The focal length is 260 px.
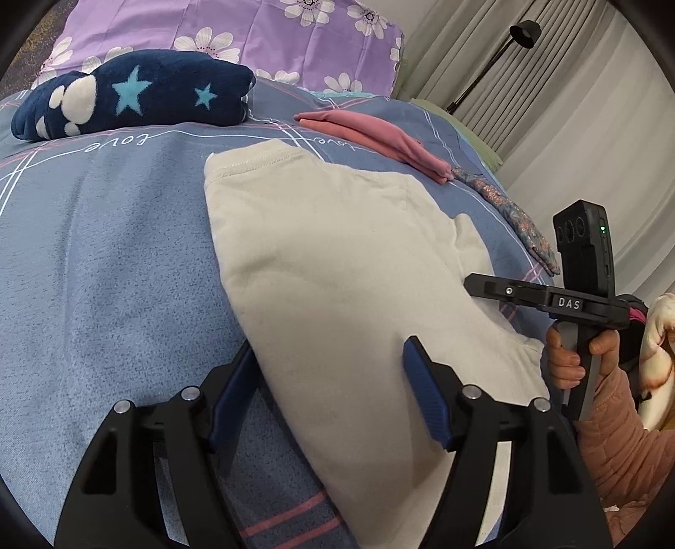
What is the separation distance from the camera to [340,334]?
4.36 inches

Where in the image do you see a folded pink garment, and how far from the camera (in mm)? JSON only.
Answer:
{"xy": [370, 142], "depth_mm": 366}

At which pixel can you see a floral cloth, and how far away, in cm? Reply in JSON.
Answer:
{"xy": [519, 223], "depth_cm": 38.5}

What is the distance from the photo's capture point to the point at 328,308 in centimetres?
11.7

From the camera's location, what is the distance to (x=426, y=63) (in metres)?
1.041

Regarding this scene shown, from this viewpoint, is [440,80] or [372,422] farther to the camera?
[440,80]

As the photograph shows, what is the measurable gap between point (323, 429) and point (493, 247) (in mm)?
319

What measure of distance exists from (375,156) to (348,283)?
0.250 metres

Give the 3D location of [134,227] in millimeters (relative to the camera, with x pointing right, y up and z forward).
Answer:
(-109, 26, 109)

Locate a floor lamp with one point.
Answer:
(523, 31)

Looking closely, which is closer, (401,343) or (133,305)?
(133,305)

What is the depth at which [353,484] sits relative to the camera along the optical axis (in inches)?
3.00

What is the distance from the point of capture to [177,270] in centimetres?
11.1

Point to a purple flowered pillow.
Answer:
(236,30)

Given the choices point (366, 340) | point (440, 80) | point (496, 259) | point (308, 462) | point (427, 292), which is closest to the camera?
point (308, 462)

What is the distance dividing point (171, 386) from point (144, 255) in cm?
6.7

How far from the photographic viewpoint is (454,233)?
0.234m

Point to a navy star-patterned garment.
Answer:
(135, 93)

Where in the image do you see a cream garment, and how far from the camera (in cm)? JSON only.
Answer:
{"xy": [337, 270], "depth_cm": 13.3}

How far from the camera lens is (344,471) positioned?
3.09 inches

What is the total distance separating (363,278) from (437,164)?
0.273 m

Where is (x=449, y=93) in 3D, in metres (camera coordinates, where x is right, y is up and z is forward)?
(0.601, 0.953, 1.029)

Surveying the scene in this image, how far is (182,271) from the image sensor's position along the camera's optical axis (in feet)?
0.366
